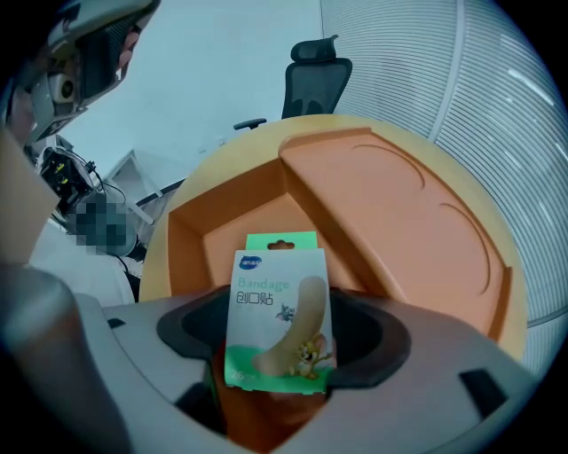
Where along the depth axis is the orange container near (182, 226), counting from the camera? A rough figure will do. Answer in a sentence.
The distance from the camera to the orange container near (182, 226) is 5 in.
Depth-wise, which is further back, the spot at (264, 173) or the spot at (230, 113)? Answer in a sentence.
In this photo, of the spot at (264, 173) and the spot at (230, 113), the more distant one is the spot at (230, 113).
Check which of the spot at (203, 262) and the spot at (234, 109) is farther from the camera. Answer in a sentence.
Of the spot at (203, 262) and the spot at (234, 109), the more remote from the camera is the spot at (234, 109).
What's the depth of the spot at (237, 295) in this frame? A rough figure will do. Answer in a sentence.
The range from the camera to the spot at (237, 295) is 3 in.
